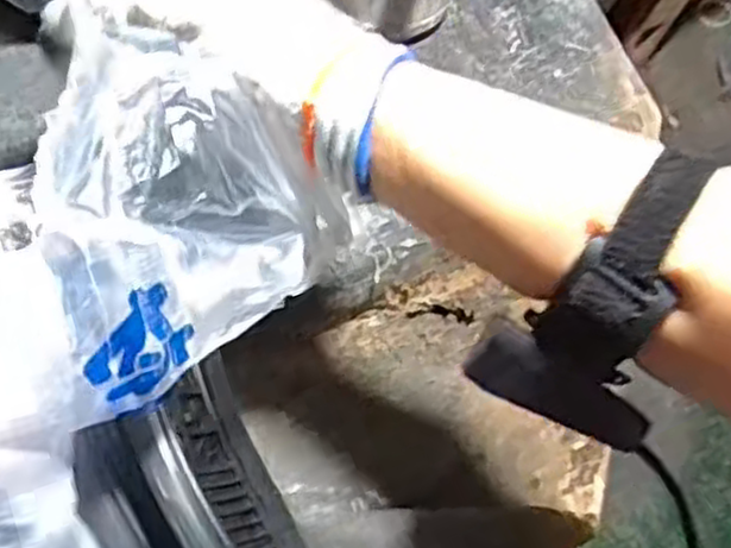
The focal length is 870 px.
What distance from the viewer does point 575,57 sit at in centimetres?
58.5

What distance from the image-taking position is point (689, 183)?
12.18 inches

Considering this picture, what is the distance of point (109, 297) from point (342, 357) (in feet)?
0.84

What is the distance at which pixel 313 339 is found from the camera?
0.52 metres

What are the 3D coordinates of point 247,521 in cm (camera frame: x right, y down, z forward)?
(-5.9, 12.0, 42.5)

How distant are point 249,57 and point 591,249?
0.15 metres

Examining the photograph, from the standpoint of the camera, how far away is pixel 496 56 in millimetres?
584

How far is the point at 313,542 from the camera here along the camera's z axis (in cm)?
45.8

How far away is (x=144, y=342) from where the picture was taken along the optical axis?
0.30m

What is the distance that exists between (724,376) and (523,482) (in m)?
0.25

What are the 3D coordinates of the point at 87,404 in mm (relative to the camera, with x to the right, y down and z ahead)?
(-105, 49, 321)

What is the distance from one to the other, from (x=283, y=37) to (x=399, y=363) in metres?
0.25

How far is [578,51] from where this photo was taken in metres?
0.59

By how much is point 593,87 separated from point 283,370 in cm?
27.2

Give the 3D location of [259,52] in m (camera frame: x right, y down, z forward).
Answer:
(-0.045, -0.091, 0.353)

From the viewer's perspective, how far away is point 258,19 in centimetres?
36.0

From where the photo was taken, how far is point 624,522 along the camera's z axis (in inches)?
40.19

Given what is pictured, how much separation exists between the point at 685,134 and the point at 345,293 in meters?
0.96
